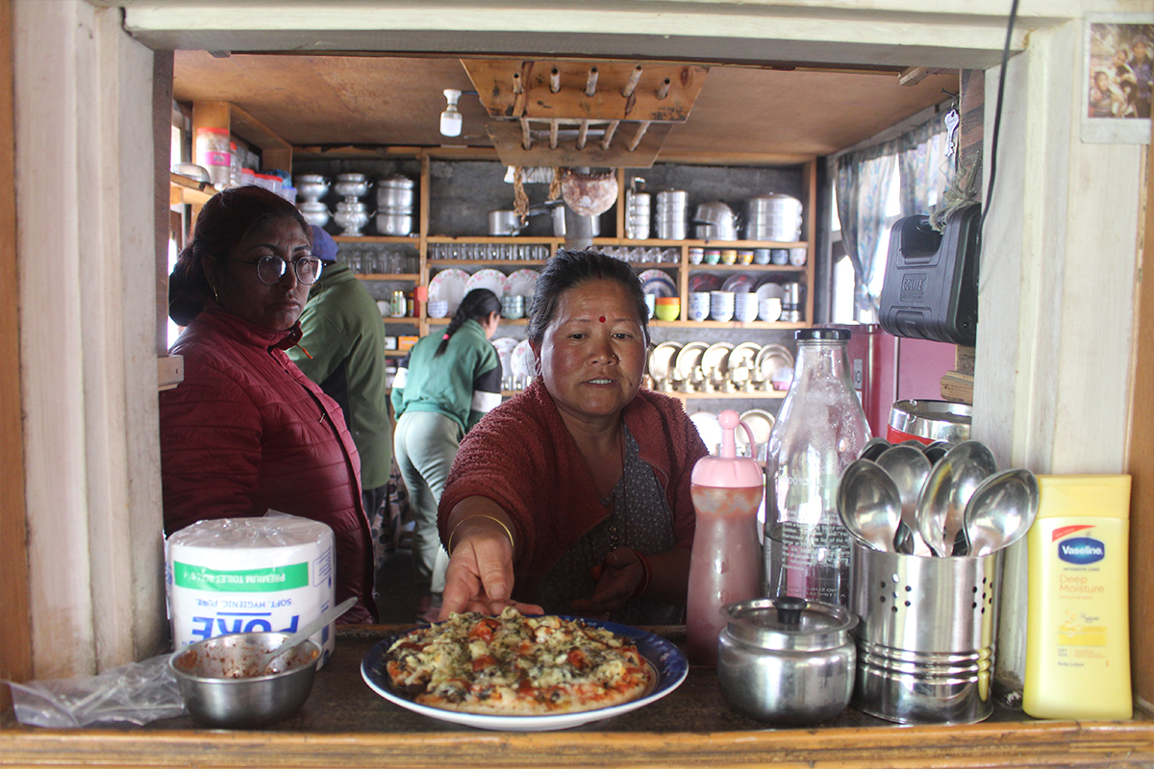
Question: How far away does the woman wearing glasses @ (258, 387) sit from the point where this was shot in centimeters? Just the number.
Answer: 136.0

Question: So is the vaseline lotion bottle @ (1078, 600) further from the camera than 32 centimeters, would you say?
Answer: yes

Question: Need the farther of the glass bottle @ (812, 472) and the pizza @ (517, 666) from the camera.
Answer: glass bottle

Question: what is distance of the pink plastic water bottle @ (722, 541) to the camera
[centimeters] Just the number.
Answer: 85.2

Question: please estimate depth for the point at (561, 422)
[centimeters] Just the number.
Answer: 135.4

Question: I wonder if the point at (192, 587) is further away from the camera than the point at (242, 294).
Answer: no

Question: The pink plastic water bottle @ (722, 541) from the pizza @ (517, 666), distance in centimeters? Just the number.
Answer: 22.0

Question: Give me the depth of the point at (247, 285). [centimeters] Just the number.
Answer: 151.5

